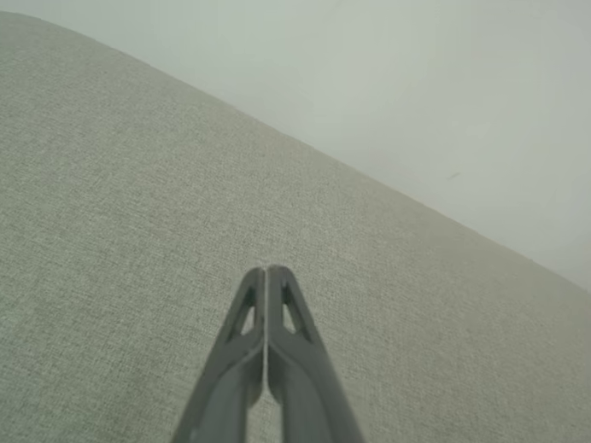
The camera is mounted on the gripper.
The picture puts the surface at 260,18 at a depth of 56.5 centimeters.
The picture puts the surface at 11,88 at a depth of 29.3 centimeters.
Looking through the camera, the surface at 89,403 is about 16.1 centimeters away.
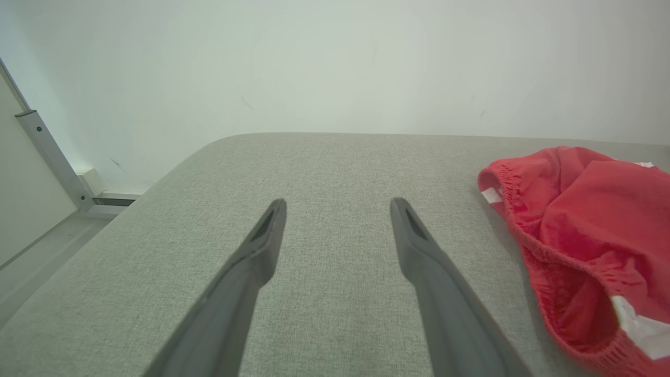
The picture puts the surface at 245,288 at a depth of 7.1 centimeters.
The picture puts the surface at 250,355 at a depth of 16.9 centimeters.
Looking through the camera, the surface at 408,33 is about 54.1 centimeters away.
